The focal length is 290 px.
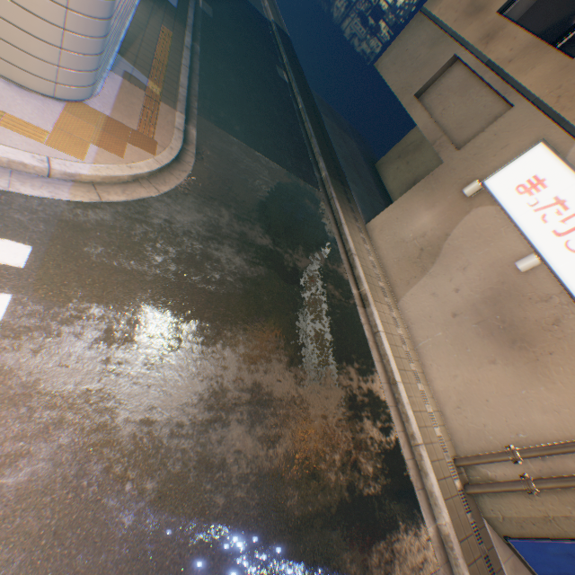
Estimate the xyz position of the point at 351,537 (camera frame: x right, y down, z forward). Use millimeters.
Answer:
(995, 3876, 4453)

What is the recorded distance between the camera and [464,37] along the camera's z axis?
32.9ft

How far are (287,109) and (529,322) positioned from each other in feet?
41.5

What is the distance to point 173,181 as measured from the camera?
5977 millimetres

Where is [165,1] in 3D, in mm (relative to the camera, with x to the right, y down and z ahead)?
(-4284, -10070, 10117)

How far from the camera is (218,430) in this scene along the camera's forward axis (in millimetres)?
3996

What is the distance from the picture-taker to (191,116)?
7.71 meters

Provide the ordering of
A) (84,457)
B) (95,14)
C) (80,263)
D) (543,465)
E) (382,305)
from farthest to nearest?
1. (382,305)
2. (543,465)
3. (95,14)
4. (80,263)
5. (84,457)

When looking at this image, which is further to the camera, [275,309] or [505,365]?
[505,365]

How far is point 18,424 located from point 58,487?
2.39 ft

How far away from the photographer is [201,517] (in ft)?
11.0

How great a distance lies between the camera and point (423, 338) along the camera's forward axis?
8.55 meters

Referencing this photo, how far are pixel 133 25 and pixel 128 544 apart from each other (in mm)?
11151

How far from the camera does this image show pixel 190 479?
3.49m

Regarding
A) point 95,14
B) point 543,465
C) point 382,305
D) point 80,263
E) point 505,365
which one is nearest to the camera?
point 80,263

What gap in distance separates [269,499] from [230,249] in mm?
4359

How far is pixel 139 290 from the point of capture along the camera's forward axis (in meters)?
4.30

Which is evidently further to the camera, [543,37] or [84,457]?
[543,37]

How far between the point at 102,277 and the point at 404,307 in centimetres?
827

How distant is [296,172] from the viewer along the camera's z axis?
33.7ft

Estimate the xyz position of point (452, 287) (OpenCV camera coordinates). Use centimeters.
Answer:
(474, 1, 826)

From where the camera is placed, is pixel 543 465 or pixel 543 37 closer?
pixel 543 465

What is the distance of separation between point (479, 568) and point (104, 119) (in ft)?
36.6
